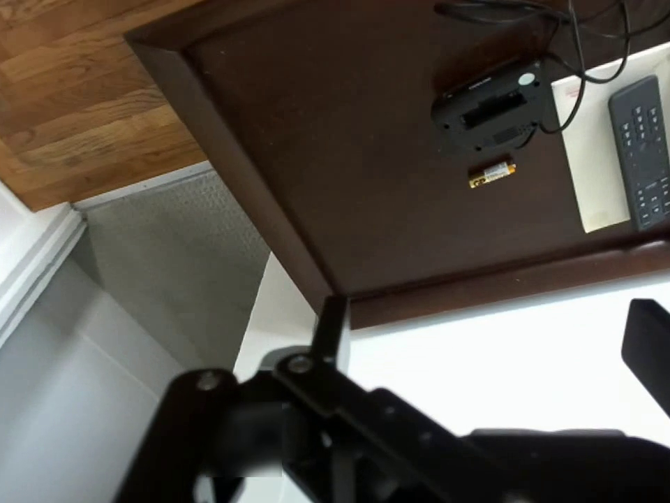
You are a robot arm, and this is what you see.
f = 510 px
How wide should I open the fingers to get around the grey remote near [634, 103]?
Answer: 48 millimetres.
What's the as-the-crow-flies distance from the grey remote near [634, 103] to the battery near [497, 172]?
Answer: 139 millimetres.
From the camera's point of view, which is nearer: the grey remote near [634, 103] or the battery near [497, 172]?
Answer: The grey remote.
